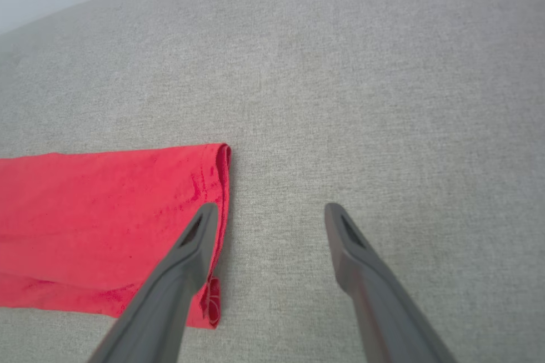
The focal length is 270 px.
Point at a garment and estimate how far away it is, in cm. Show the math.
Pixel: (49, 229)
Edge pixels: (71, 155), (71, 310)
Size in the image = 310 - 155 = 155 px
True size ≈ 13.5 cm
Distance from the camera = focal length * true size / size in the image = 270 * 13.5 / 155 = 23.5 cm
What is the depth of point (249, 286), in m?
0.185
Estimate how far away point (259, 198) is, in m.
0.199
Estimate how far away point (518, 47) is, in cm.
19.5
